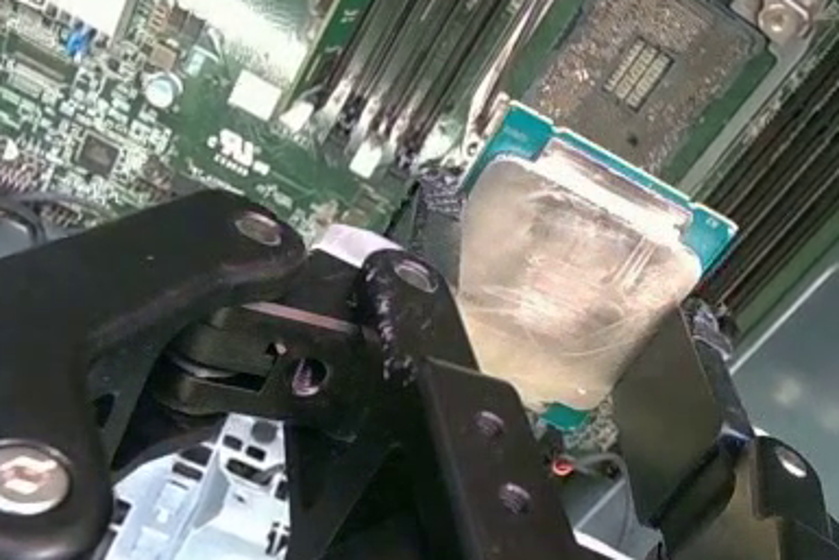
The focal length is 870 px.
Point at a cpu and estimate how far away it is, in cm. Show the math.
Location: (569, 266)
Opposite edges: (461, 217), (652, 326)
Apparent size = √((652 − 461)² + (326 − 217)²) = 220 px
True size ≈ 3.9 cm
Distance from the camera = focal length × true size / apparent size = 870 × 3.9 / 220 = 15.4 cm
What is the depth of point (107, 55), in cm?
25.9
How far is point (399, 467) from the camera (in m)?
0.091
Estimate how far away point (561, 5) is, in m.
0.247
